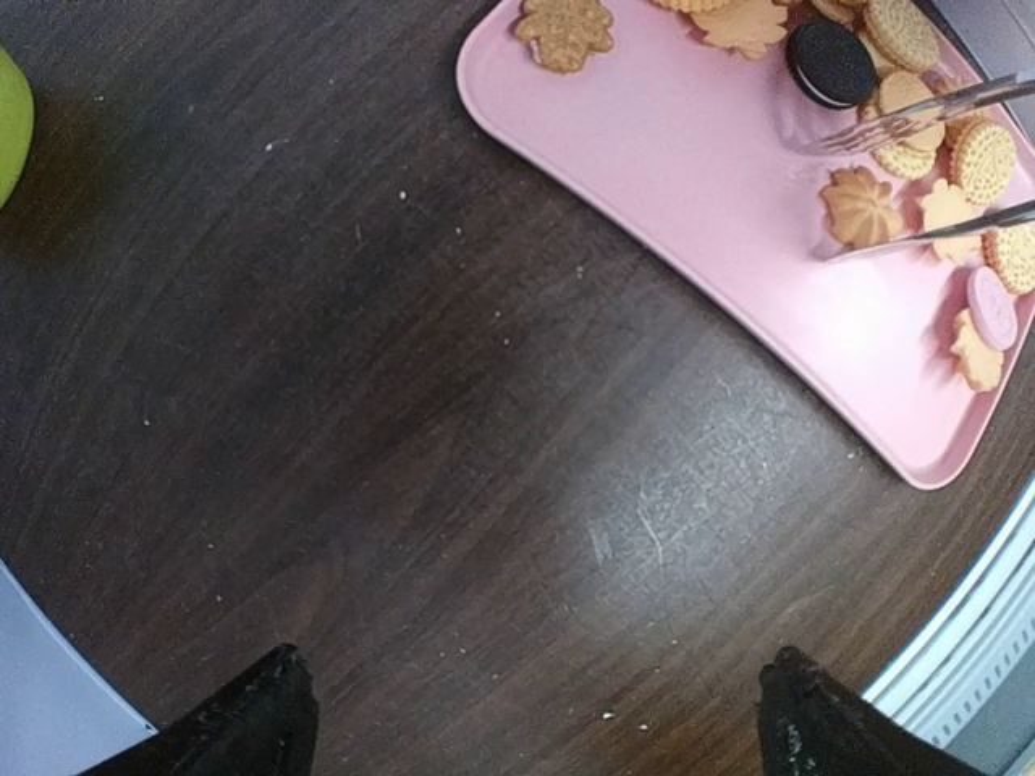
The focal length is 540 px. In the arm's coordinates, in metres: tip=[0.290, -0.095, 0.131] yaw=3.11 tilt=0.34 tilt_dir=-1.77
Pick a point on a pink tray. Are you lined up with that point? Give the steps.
Pink tray: pixel (670, 133)
Spot straight below the gripper: (519, 510)
Offset right in the image ≈ 0.061 m
Offset up in the image ≈ 0.155 m
Image right, in the arm's axes = (cos(yaw), sin(yaw)) = (cos(3.11), sin(3.11)) = (-1.000, 0.032)
Image up, in the arm's axes = (-sin(yaw), cos(yaw)) = (-0.032, -1.000)
Move = offset right · image right + offset up · image up = 0.061 · (-1.000, 0.032) + 0.155 · (-0.032, -1.000) = (-0.066, -0.153) m
Goal = tip + move = (0.290, -0.095) + (-0.066, -0.153) = (0.224, -0.248) m
Length of the move = √((-0.066)² + (-0.153)²) = 0.167 m
Lined up (within 0.02 m)? 0.167 ≥ 0.02, so no
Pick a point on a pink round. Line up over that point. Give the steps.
Pink round: pixel (993, 314)
Spot straight below the gripper: (519, 510)
Offset right in the image ≈ 0.239 m
Offset up in the image ≈ 0.091 m
Image right, in the arm's axes = (cos(yaw), sin(yaw)) = (cos(3.11), sin(3.11)) = (-1.000, 0.032)
Image up, in the arm's axes = (-sin(yaw), cos(yaw)) = (-0.032, -1.000)
Move = offset right · image right + offset up · image up = 0.239 · (-1.000, 0.032) + 0.091 · (-0.032, -1.000) = (-0.242, -0.083) m
Goal = tip + move = (0.290, -0.095) + (-0.242, -0.083) = (0.048, -0.178) m
Length of the move = √((-0.242)² + (-0.083)²) = 0.256 m
Already lined up (within 0.02 m)? 0.256 ≥ 0.02, so no
